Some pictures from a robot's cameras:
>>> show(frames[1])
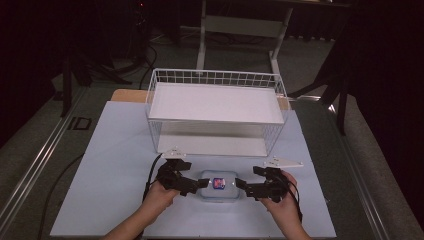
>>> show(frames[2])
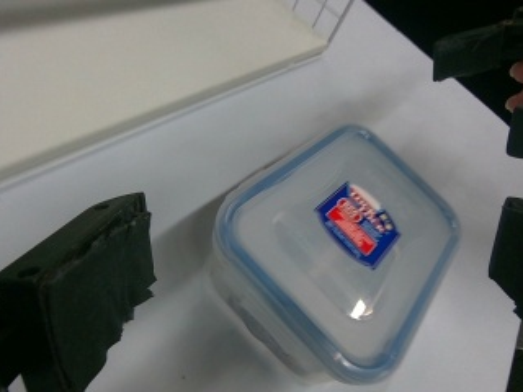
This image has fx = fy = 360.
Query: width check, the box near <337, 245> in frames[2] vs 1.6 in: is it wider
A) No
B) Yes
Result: B) Yes
